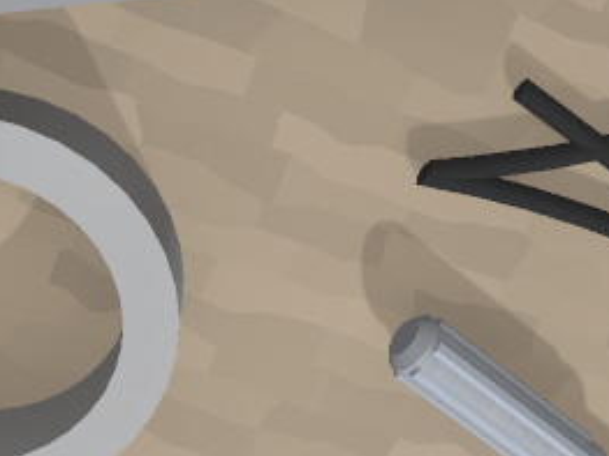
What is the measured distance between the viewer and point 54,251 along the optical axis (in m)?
0.232

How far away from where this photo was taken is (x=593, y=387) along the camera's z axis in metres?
0.262

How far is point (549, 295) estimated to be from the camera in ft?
0.818

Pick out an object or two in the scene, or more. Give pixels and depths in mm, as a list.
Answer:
- screwdriver (536, 436): 245 mm

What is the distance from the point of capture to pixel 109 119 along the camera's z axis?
8.67 inches

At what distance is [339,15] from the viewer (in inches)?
8.46

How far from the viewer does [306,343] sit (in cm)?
24.8

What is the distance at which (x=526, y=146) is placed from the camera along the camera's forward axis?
232mm

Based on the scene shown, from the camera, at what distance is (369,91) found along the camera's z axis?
22.3 centimetres
